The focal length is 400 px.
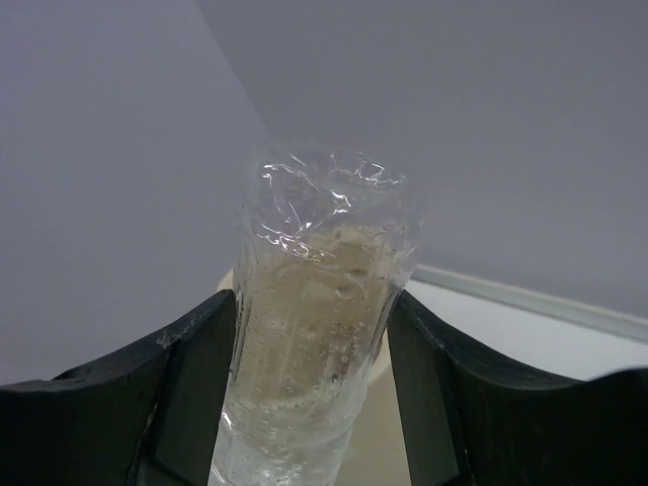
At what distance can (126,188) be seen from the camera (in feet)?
1.918

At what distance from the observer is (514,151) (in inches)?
18.16

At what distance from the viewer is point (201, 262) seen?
694mm

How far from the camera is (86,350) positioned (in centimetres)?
58.6

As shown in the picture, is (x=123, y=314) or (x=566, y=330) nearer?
(x=566, y=330)

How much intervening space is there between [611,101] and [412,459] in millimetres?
402

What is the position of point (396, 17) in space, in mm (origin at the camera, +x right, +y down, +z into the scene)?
(77, -250, 435)

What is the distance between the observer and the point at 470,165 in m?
0.513

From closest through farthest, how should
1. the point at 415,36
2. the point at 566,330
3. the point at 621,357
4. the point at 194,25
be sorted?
the point at 415,36
the point at 621,357
the point at 566,330
the point at 194,25

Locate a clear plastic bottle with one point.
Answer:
[324, 233]

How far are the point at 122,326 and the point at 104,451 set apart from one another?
631mm

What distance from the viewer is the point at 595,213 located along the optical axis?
0.452m

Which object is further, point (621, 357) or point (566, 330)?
point (566, 330)

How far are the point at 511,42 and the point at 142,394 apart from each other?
43.8 cm

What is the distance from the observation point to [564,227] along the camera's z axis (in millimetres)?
491

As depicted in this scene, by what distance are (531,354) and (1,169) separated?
2.370 feet

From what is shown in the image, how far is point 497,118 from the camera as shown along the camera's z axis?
44.6 cm

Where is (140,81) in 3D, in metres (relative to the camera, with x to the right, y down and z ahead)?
(-0.268, -0.237, 0.571)
